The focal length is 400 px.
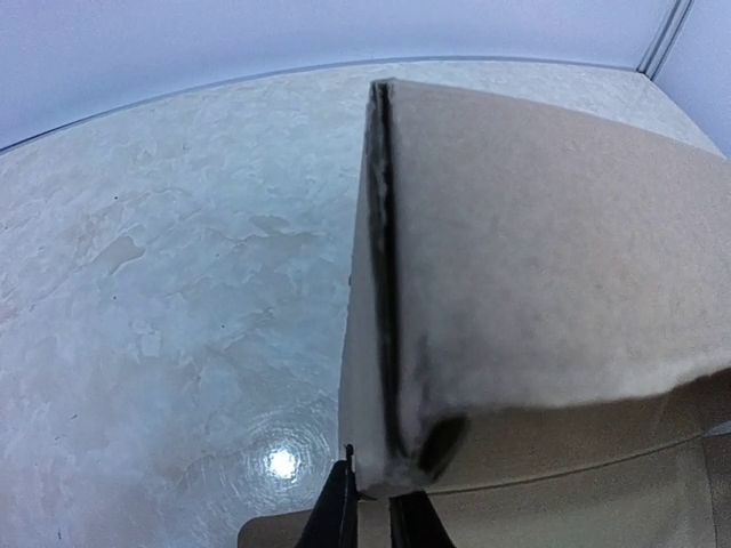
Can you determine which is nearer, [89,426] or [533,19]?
[89,426]

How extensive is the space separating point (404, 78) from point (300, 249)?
0.813 feet

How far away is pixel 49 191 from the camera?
27.5 centimetres

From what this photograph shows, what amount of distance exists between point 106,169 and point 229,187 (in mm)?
124

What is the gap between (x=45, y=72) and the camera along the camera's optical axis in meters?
0.290

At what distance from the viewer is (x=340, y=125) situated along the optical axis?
338 mm

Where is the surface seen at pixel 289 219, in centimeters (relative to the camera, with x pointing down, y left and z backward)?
(-3.8, 5.3, -27.5)

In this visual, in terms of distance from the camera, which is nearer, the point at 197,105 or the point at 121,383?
the point at 121,383

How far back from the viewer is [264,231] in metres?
0.268

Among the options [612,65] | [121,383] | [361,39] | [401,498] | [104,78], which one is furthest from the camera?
[612,65]

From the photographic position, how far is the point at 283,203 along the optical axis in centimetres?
28.3

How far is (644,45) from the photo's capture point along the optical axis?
1.711 feet

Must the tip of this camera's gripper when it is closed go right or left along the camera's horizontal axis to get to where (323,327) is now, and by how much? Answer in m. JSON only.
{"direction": "left", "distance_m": 0.026}

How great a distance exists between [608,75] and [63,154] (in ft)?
2.338

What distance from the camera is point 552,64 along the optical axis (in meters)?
0.468

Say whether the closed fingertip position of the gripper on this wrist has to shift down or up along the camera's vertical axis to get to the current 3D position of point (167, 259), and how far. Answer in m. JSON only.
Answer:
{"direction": "up", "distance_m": 0.061}

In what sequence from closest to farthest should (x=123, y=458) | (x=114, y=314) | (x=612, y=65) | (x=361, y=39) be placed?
1. (x=123, y=458)
2. (x=114, y=314)
3. (x=361, y=39)
4. (x=612, y=65)

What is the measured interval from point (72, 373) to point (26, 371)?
4.1cm

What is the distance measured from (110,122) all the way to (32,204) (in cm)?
11.5

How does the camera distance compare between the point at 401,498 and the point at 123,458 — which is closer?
the point at 401,498

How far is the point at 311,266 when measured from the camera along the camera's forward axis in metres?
0.256

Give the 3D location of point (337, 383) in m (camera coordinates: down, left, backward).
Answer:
(0.059, 0.016, -0.216)

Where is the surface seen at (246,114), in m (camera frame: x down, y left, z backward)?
(-0.146, 0.110, -0.337)

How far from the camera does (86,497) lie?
0.162m

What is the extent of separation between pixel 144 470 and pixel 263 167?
0.755ft

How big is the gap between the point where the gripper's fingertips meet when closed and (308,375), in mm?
128

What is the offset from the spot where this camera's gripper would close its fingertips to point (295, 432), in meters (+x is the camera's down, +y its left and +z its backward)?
(0.032, 0.039, -0.106)
